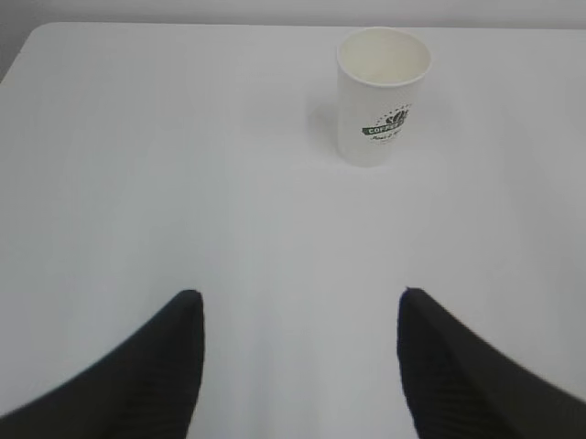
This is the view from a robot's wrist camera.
point (80, 308) distance from viewpoint: 371 mm
measured depth of point (298, 112): 530 mm
point (555, 284) z distance from camera: 398 mm
nearer the camera, point (336, 116) or point (160, 356): point (160, 356)
point (336, 116) ↔ point (555, 284) distance: 281 mm
point (207, 33) distance from viewpoint: 620 mm
